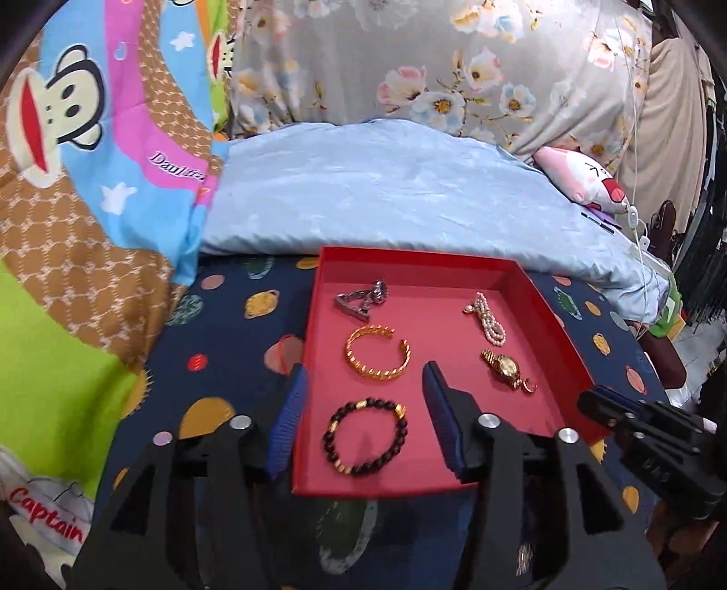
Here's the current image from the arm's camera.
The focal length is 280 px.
the gold watch @ (x=502, y=365) distance from lens:
0.233 m.
depth of the red tray @ (x=416, y=254):
0.307 m.
deeper object, the surface at (x=287, y=290) vs the pale blue pillow @ (x=386, y=191):
The pale blue pillow @ (x=386, y=191).
larger camera distance the surface at (x=244, y=441) or the silver watch @ (x=361, y=297):
The silver watch @ (x=361, y=297).
more distant: the surface at (x=379, y=487) or the surface at (x=416, y=346):
The surface at (x=416, y=346).
the surface at (x=545, y=92) distance from lens:
0.726 m.
the surface at (x=486, y=369) depth:
0.246 m.
depth to the surface at (x=438, y=244):
0.353 m.
